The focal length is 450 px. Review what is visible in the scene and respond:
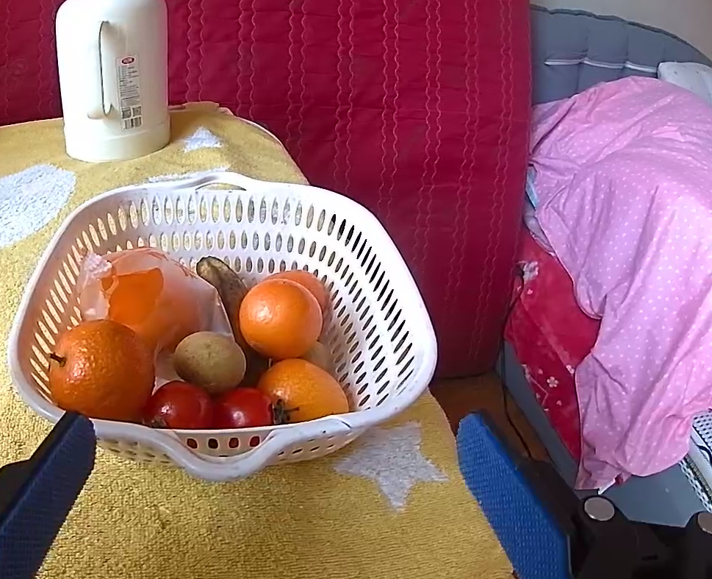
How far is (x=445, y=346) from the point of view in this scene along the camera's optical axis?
118.7 centimetres

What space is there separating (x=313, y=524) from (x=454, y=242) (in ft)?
3.141

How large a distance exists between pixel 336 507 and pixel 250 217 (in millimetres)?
168

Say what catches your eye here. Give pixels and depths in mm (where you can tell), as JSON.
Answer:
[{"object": "kiwi", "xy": [209, 363], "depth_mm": 164}, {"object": "white slotted basket", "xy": [373, 278], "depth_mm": 234}, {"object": "dark banana", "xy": [226, 282]}, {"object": "yellow towel", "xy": [167, 543], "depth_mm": 151}]

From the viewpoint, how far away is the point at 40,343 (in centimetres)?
14.8

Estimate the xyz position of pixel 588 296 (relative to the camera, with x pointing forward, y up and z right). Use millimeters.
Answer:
(959, -17, 548)

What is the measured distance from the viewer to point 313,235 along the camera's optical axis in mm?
265

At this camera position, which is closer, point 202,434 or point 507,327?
point 202,434

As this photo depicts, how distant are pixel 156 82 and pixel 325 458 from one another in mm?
412

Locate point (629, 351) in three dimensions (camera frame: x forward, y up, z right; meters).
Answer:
(0.803, -0.122, 0.570)

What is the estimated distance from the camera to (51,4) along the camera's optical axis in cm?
60.2

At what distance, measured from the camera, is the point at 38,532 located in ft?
0.206

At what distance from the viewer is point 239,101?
818 mm

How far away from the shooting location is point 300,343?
0.198 m

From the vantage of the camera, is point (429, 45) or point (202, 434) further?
point (429, 45)

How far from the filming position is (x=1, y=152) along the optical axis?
400 mm

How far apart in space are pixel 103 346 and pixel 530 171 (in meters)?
1.255

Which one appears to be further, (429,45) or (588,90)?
(588,90)
